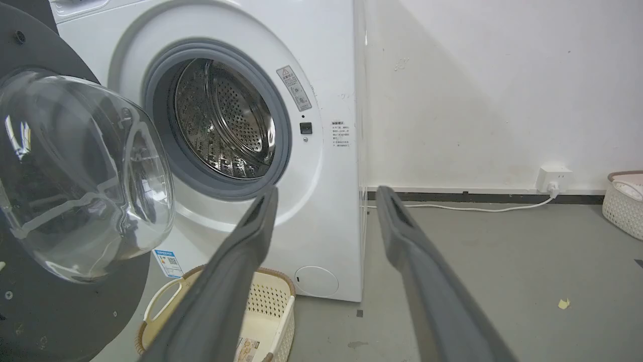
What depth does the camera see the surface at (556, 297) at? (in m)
Approximately 0.598 m
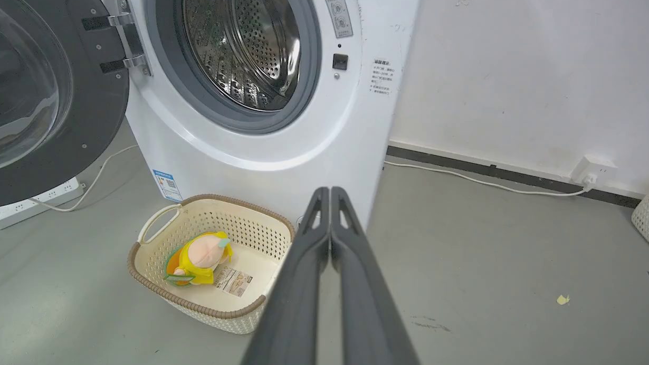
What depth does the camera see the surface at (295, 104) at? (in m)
Approximately 0.458 m
